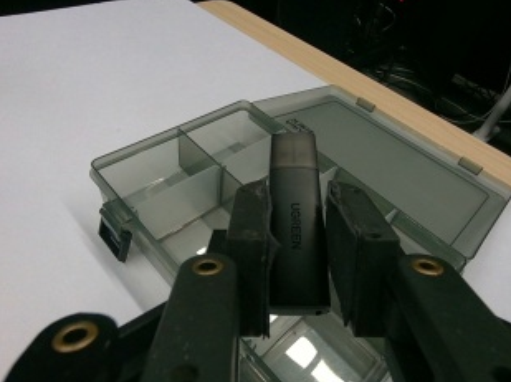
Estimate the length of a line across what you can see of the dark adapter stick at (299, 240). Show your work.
True size ≈ 5.0 cm
Edges: (299, 133), (299, 315)
Size in pixels = 315 - 133 = 182 px
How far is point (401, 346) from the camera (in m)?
0.068
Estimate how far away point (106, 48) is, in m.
0.395
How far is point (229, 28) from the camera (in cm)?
47.4
